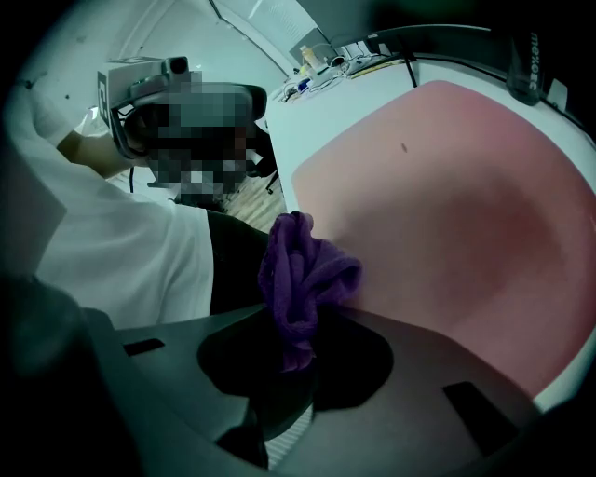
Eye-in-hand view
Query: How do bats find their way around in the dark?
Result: Many bats use echolocation, making high-pitched sounds and listening for the echoes.
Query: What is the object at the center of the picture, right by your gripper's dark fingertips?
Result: A crumpled purple cloth
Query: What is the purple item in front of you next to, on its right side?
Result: A large pink mat or surface
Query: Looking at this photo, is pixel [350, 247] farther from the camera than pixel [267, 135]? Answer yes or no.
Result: No.
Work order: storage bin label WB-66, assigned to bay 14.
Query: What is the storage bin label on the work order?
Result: WB-66
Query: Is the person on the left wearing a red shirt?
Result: No, the shirt is white.
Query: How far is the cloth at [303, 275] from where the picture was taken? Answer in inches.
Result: 3.8 inches.
